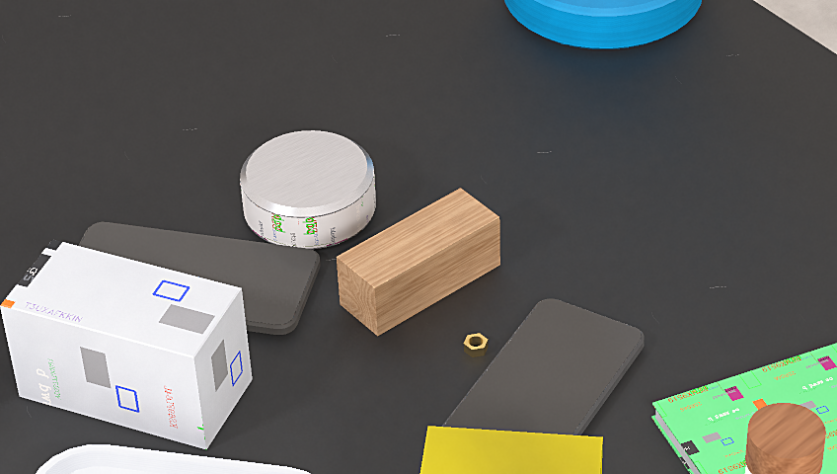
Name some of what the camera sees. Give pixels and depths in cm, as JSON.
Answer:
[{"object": "phone", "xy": [551, 372], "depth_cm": 131.2}, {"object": "box", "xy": [128, 343], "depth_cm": 125.1}]

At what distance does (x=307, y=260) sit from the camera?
4.573 feet

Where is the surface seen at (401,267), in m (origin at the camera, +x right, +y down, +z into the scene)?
(-0.010, 0.018, 1.339)

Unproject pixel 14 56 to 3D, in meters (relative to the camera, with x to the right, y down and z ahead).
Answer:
(-0.285, -0.127, 1.579)

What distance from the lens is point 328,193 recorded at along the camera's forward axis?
140.0 centimetres

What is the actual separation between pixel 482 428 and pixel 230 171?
0.966 ft

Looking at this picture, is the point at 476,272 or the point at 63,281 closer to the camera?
the point at 63,281

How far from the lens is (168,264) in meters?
1.396

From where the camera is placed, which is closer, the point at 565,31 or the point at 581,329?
the point at 581,329

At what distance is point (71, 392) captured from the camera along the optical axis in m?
1.300

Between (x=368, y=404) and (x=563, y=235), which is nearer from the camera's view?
(x=368, y=404)

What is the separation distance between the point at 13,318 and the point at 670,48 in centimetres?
52.6

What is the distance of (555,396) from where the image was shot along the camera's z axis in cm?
129.7

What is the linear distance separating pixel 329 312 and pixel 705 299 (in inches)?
9.03

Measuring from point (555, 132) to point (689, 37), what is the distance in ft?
0.469

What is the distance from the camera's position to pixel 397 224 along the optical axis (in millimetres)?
1368

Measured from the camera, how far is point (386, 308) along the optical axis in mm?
1343

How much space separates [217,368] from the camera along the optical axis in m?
1.273
